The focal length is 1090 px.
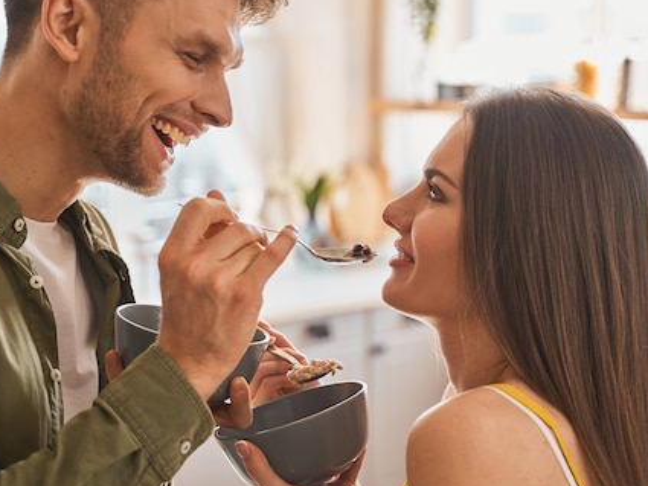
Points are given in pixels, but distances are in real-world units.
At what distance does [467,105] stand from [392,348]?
264 centimetres

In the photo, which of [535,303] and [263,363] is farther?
[263,363]

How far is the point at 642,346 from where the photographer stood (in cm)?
138

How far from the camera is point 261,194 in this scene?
447cm

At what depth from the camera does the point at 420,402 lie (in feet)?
13.8

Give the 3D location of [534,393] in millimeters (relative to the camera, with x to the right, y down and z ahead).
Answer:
(260, 186, 1338)

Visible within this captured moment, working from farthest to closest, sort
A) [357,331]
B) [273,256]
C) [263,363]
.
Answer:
[357,331], [263,363], [273,256]

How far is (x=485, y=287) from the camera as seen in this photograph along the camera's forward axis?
1393 millimetres

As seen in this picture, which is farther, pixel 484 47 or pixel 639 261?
pixel 484 47

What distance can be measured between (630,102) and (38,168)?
295 centimetres

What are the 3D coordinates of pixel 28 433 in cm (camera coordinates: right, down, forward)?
(-33, 21, 123)

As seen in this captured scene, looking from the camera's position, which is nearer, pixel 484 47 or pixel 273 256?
pixel 273 256

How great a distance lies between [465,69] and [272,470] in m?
3.17

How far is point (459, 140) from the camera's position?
1456 mm

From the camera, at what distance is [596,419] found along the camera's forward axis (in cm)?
135

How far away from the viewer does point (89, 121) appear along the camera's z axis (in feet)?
4.55

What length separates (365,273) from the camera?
439 cm

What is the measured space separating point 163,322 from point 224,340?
0.23ft

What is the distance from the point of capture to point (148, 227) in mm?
4135

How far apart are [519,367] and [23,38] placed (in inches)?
30.0

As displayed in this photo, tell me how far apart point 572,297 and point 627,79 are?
9.00 ft

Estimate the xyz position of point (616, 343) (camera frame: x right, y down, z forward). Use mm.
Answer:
(369, 127, 1361)

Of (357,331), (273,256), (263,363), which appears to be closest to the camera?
(273,256)
